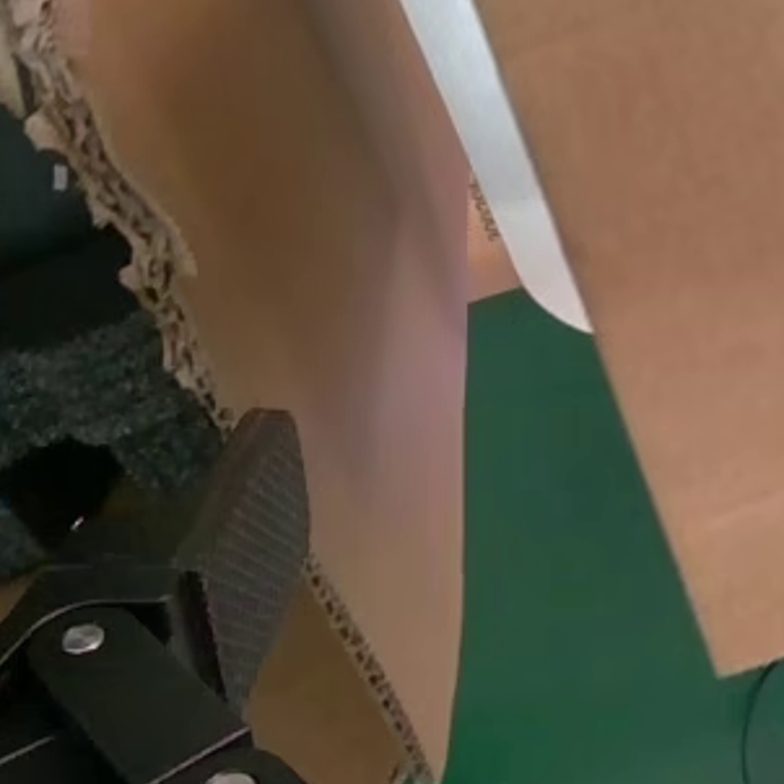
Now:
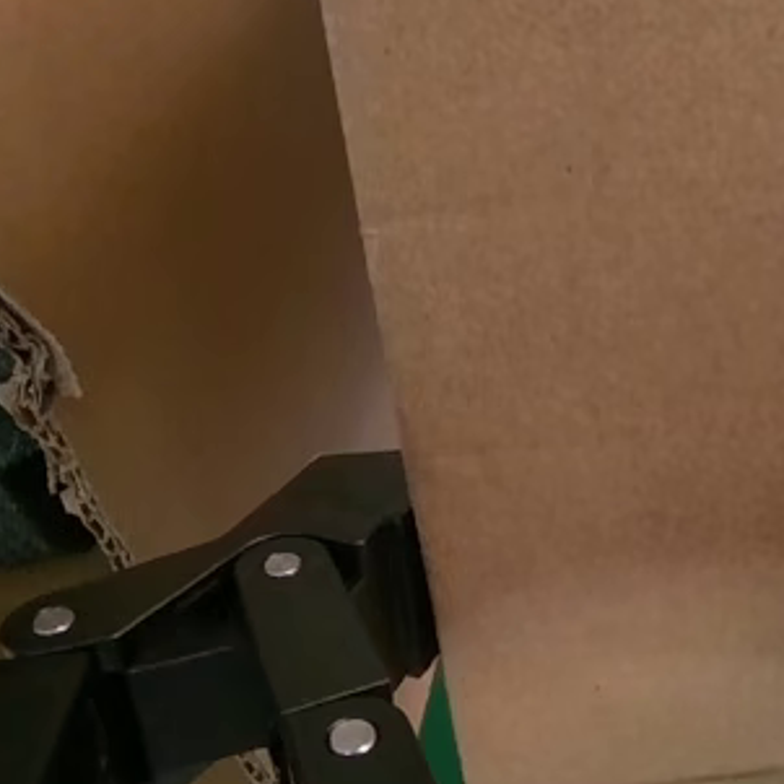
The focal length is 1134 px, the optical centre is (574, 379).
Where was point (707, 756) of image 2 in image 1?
out of view
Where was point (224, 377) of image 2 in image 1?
[274, 294]
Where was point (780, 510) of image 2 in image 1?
out of view
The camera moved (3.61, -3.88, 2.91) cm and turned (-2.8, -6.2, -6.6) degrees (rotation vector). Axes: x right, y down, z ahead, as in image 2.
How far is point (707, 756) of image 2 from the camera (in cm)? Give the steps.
In image 1: out of view, so can't triangulate
Depth ≈ 14.5 cm
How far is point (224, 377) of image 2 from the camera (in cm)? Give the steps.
In image 1: (274, 294)
Lens distortion: small
With the camera's turn undone = (274, 294) rotated by (2.8, 6.2, 6.6) degrees = (415, 214)
Parallax in x = 415 − 224 = 191 px
Pixels from centre = 415 − 574 = -159 px
Depth = (focal length × move right − pixels from centre × move ahead) ÷ parallax = (1134 × 3.61 − (-159) × 2.91) ÷ 191 = (4093.74 − (-462.69)) ÷ 191 = 4556.43 ÷ 191 = 23.9 cm
